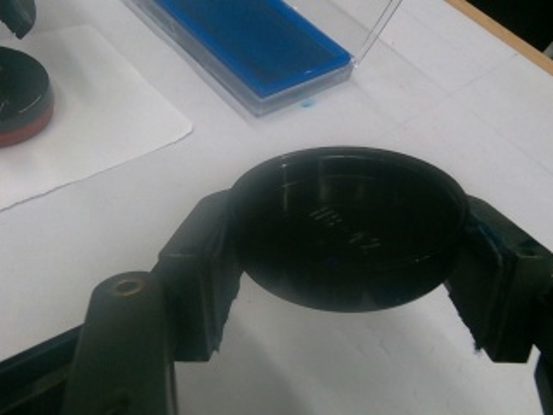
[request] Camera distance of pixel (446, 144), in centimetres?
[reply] 24.4 cm
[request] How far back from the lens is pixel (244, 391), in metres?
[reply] 0.135 m
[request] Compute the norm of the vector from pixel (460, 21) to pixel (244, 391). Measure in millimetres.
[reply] 403 mm
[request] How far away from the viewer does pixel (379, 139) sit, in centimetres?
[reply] 23.2 cm
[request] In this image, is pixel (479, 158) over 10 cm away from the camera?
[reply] Yes
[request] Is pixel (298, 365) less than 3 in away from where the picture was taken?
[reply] No
